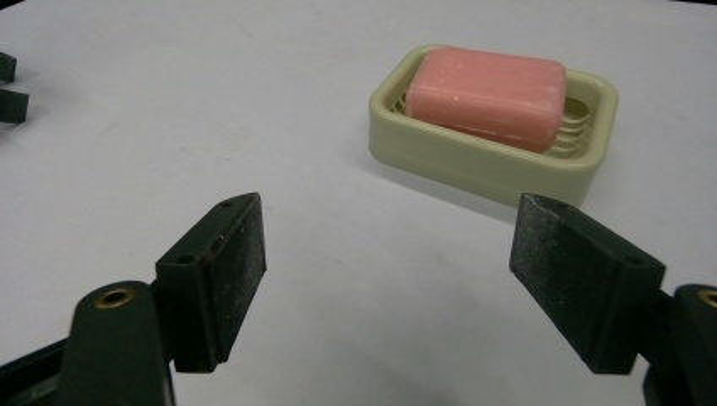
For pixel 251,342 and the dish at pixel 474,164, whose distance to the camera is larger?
dish at pixel 474,164

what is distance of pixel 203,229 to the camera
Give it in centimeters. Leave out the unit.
7.9

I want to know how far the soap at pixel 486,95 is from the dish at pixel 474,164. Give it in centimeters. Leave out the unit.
3.4

